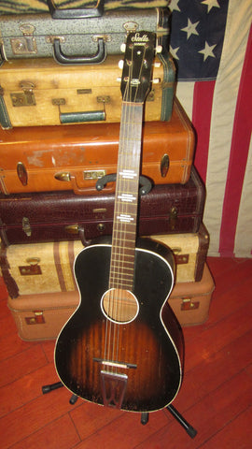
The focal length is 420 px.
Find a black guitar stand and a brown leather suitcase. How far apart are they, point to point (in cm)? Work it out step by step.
Black guitar stand: at (143, 413), depth ≈ 120.0 cm
Brown leather suitcase: at (65, 303), depth ≈ 128.1 cm
Gap in the image plane ≈ 38.0 cm
Depth gap = 128.1 − 120.0 = 8.1 cm
Distance = √(gap in the image plane² + depth gap²) = √(38.0² + 8.1²) = 38.9 cm
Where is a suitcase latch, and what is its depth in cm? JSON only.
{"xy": [24, 41], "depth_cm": 104.1}
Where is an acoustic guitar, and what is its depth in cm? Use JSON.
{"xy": [125, 284], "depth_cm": 104.1}
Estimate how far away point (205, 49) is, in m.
1.254
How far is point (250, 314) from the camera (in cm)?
146.9
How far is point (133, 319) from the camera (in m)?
1.056
